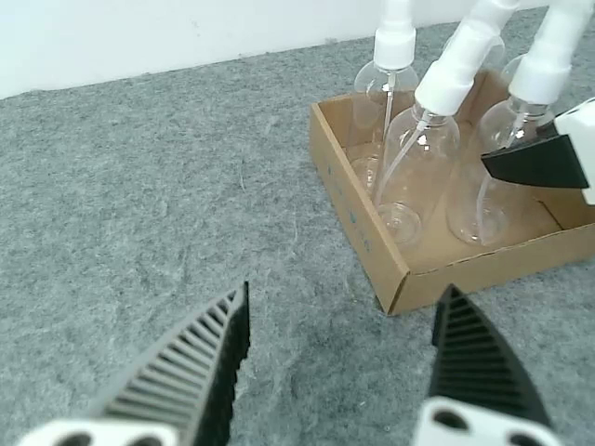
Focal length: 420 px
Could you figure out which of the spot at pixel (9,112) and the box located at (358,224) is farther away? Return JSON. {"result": "spot at pixel (9,112)"}
